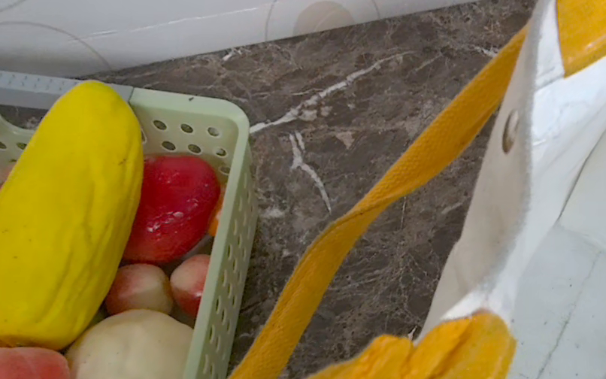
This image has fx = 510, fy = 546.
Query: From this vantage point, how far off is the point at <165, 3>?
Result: Somewhere near 44.5 cm.
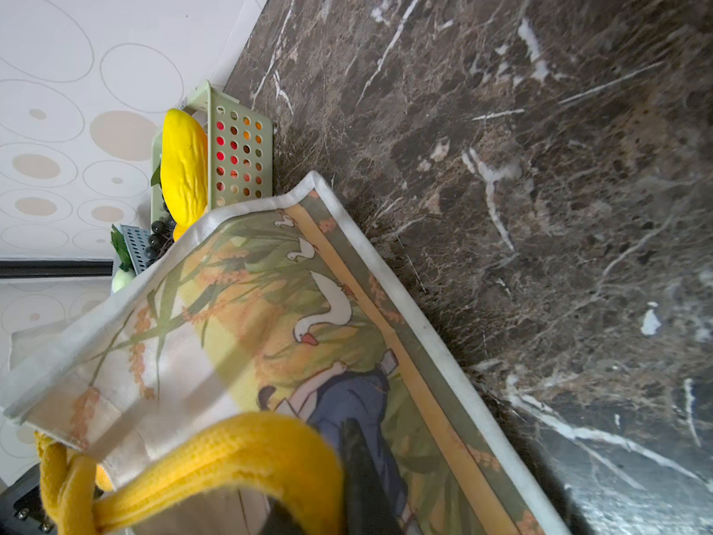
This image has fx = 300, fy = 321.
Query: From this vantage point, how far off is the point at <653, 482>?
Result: Somewhere near 15.6 cm.
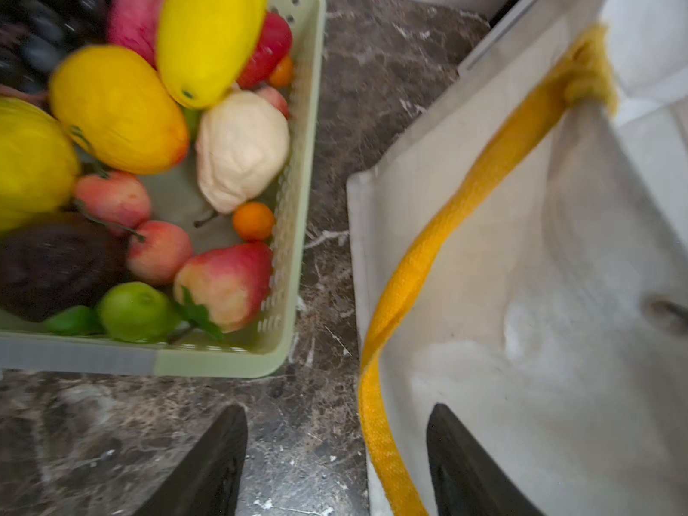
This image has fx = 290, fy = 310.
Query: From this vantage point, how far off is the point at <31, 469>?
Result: Somewhere near 16.2 cm.
